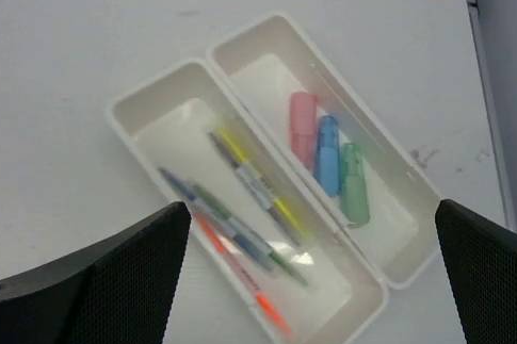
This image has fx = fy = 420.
**Determine whether the white two-compartment tray at (269,60) is positioned to the right of the gripper in the frame. Return a boolean.**
false

**Could you estimate how far the yellow pen at (259,181) is from the fingertips of the gripper? (Unit: m)**
about 0.257 m

**Robot self-check: advance 0.1 m in gripper direction; still short of the white two-compartment tray at (269,60)? Return a boolean.**
true

**How far do I need to slide sideways to line up with the green pen at (203,193)? (Unit: m)**
left: 0.104 m

**How much more forward travel do the fingers need to be level with the green pen at (203,193)? (Unit: m)**
about 0.137 m

